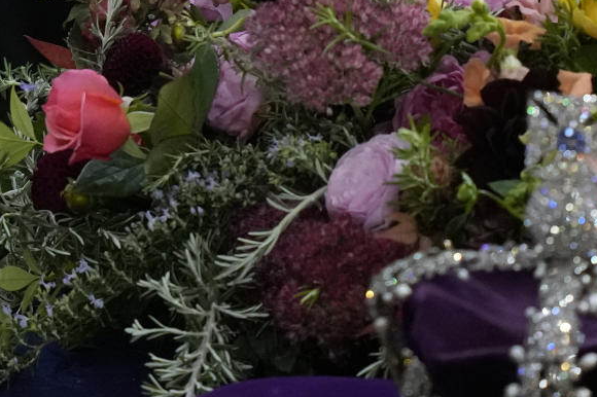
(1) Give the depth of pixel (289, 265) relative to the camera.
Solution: 101.0 centimeters
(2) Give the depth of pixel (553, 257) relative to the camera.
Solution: 87.1 centimeters
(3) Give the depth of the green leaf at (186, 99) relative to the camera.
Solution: 107.7 centimeters
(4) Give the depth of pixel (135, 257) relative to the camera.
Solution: 106.8 centimeters
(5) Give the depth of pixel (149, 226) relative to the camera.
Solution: 105.8 centimeters
